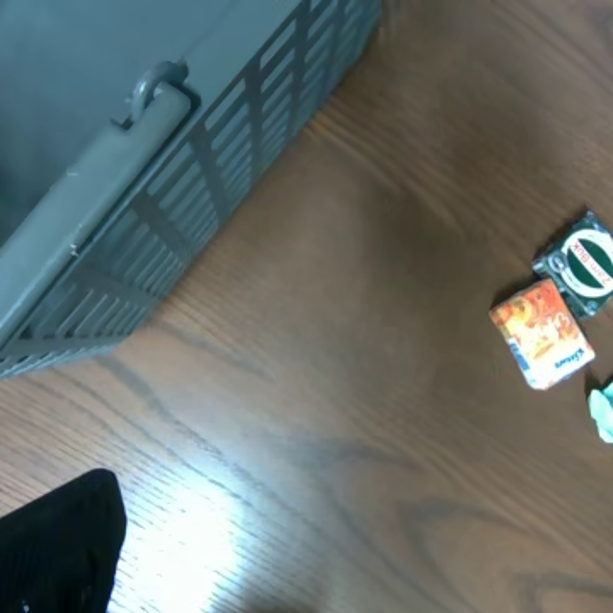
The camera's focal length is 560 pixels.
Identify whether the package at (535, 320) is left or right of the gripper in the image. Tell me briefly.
Looks like right.
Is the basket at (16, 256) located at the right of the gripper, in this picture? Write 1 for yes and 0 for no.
0
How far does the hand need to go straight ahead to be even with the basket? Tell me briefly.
Around 6.6 centimetres forward.
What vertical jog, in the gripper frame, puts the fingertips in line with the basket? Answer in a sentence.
The basket is 2.0 centimetres up.
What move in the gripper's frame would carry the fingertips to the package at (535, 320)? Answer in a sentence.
Move the gripper 11.7 centimetres right, 12.7 centimetres down and 31.2 centimetres forward.
